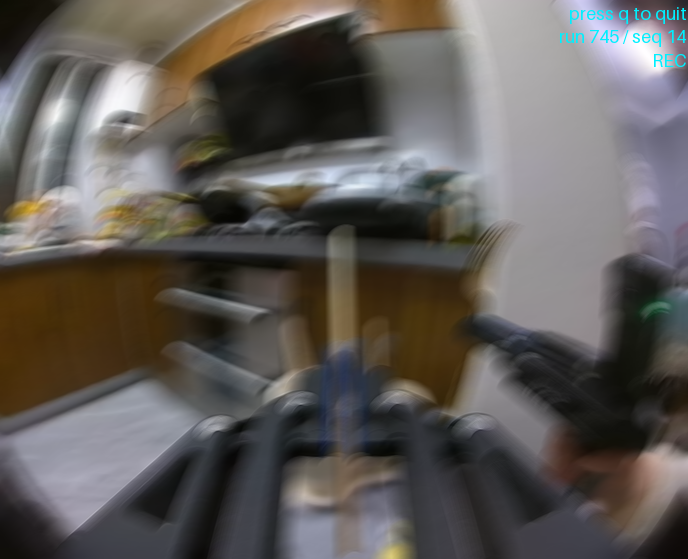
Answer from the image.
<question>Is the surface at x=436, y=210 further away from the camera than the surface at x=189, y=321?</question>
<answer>no</answer>
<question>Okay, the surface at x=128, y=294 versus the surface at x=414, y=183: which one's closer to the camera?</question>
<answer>surface at x=414, y=183</answer>
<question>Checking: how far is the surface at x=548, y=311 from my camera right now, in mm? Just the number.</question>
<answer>326</answer>
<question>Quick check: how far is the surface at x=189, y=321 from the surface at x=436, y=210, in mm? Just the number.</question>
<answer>867</answer>
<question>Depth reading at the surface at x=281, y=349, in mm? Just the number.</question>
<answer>677</answer>
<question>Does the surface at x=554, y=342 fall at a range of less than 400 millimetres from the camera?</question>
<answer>yes</answer>
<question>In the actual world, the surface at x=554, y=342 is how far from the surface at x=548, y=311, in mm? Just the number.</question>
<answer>234</answer>
